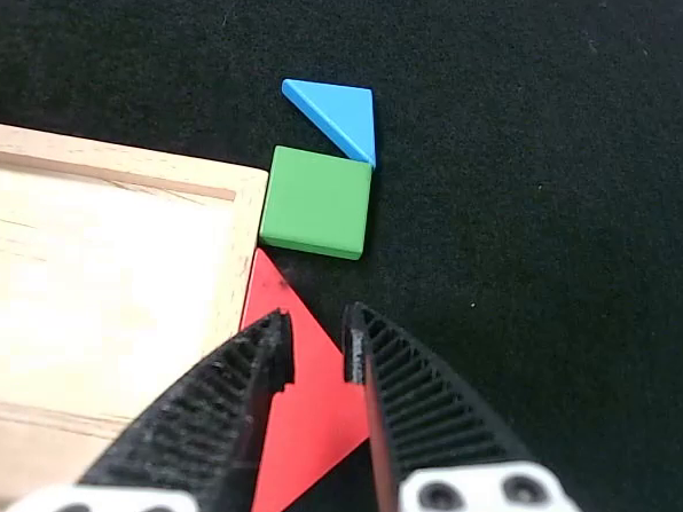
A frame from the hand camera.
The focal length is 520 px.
The depth of the spot at pixel (666, 433) is 7.0 inches.
The depth of the red triangle located at (305, 431) is 6.1 inches.
The depth of the spot at pixel (167, 221) is 6.9 inches.
The depth of the spot at pixel (423, 89) is 8.4 inches.
The depth of the spot at pixel (83, 490) is 3.0 inches.
The depth of the spot at pixel (448, 487) is 3.1 inches.
Measured from the camera, the spot at pixel (441, 139) is 8.1 inches away.
